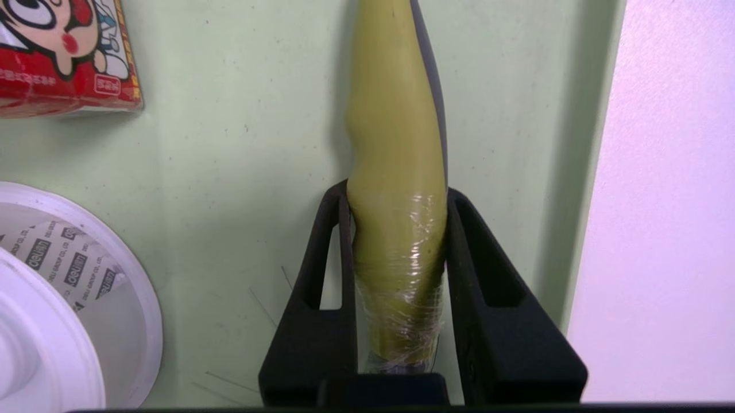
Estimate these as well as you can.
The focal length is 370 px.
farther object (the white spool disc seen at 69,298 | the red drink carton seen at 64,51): white spool disc
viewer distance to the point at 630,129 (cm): 12
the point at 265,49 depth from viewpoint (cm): 12
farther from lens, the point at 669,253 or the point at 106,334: point at 669,253
